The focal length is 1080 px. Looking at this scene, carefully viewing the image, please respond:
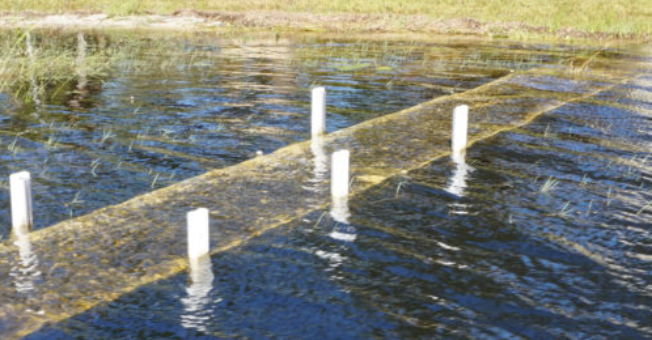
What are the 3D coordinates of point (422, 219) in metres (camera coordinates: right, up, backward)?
(1.01, -0.52, -11.59)

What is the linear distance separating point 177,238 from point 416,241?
2.38 meters

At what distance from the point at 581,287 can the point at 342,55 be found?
1389 centimetres

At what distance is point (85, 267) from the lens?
9796 millimetres

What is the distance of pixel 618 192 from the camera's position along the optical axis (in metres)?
12.7

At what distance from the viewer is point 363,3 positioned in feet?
96.2

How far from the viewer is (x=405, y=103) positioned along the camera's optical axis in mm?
17996

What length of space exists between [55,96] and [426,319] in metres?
11.3

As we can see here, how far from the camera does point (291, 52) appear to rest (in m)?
23.4

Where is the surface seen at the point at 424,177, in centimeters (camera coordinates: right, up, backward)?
(118, -9, -1320)

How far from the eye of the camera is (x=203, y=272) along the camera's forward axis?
9.77 m

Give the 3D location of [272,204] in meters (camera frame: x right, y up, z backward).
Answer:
(-0.59, -0.38, -11.92)

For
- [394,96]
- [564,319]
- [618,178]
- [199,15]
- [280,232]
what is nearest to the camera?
[564,319]

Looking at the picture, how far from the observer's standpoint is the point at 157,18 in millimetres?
28050

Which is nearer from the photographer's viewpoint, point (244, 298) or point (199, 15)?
point (244, 298)

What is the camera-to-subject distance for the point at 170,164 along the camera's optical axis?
45.5ft

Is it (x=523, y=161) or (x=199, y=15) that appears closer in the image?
(x=523, y=161)

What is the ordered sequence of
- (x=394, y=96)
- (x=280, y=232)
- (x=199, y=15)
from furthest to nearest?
(x=199, y=15) → (x=394, y=96) → (x=280, y=232)

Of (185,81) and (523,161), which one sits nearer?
(523,161)

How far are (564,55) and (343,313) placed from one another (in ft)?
50.1

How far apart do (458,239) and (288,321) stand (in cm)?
273

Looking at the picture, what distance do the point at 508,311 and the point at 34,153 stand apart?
7633 millimetres

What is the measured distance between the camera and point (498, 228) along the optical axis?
11362 mm
